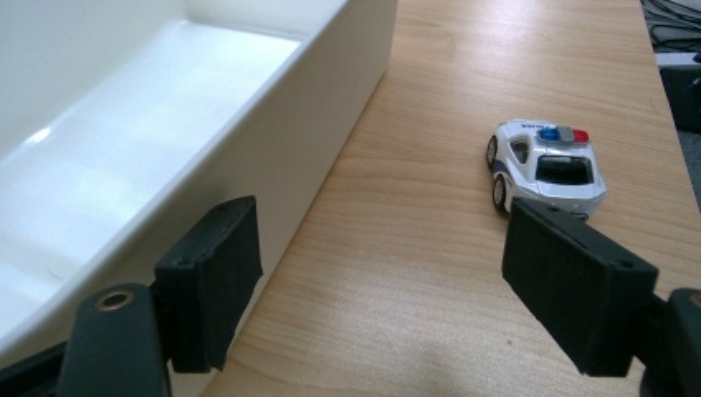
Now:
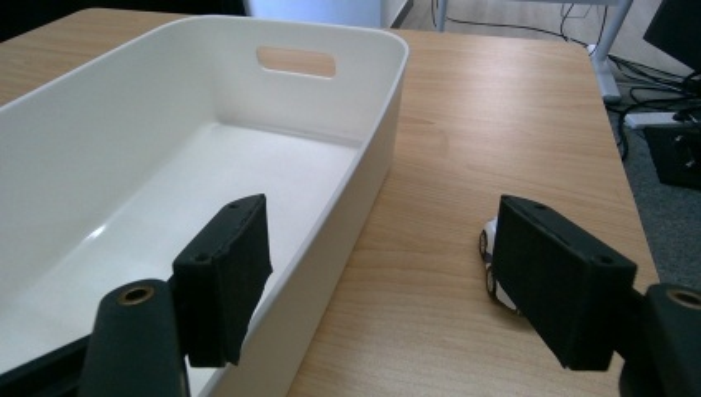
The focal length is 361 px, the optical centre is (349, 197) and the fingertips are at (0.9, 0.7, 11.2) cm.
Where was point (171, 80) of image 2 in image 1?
out of view
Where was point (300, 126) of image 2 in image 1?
[281, 24]
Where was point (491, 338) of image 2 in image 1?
[494, 254]
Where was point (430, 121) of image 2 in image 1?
[435, 23]
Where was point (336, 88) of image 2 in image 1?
out of view
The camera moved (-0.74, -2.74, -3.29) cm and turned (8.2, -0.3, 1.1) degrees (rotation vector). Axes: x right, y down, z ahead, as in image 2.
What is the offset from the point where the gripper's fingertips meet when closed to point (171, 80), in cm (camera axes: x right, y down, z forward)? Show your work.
Match in image 1: out of view, so can't triangulate
Estimated depth ~ 29.7 cm
Right of the camera ~ -14.9 cm
Down from the camera ~ -9.8 cm
Offset = (right, down, depth) - fingertips = (-14.9, -9.8, 29.7) - (0.9, 0.7, 11.2) = (-15.8, -10.5, 18.5) cm
Would the fingertips close on that exact spot? no
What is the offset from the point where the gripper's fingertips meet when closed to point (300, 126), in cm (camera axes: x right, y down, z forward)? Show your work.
Match in image 1: (281, 24)
Lens distortion: small
Without the rotation = (281, 24) rotated by (-8.2, 0.3, -1.1) degrees = (284, 85)
Disparity in y = 85 - 126 = -41 px
Pixels from centre = 85 - 197 = -112 px
Depth = (focal length * move down - pixels from centre * move ahead) / disparity = (361 * (-2.74) - (-112) * (-3.29)) / (-41) = (-989.14 - 368.48) / (-41) = -1357.62 / (-41) = 33.1 cm
Right of the camera = (x - centre x) * depth / focal length = (300 - 349) * 33.1 / 361 = -4.5 cm
Down from the camera = (y - centre y) * depth / focal length = (126 - 197) * 33.1 / 361 = -6.5 cm
Offset = (right, down, depth) - fingertips = (-4.5, -6.5, 33.1) - (0.9, 0.7, 11.2) = (-5.4, -7.2, 21.9) cm
Would the fingertips close on that exact spot? no
